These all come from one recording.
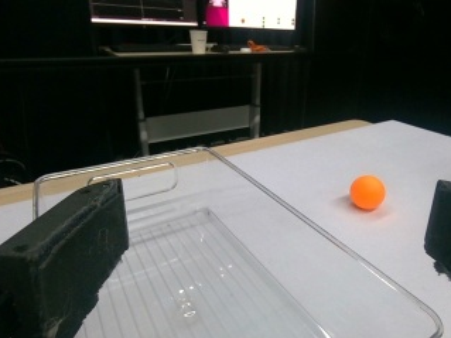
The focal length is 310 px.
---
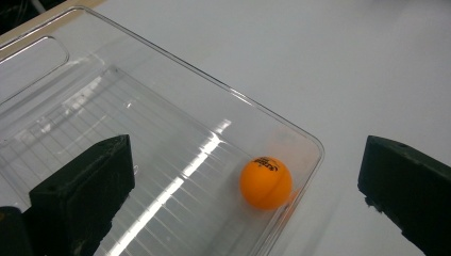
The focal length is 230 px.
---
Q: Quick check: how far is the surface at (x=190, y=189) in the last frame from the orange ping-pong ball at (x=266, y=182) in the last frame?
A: Around 0.08 m
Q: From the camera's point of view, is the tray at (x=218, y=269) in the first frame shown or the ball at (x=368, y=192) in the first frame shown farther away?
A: The ball
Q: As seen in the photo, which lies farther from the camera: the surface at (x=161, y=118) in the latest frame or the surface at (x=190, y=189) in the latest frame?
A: The surface at (x=161, y=118) in the latest frame
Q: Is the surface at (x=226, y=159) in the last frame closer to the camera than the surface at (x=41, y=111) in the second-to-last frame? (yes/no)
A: Yes
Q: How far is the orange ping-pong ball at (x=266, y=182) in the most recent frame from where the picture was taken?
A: Around 0.16 m
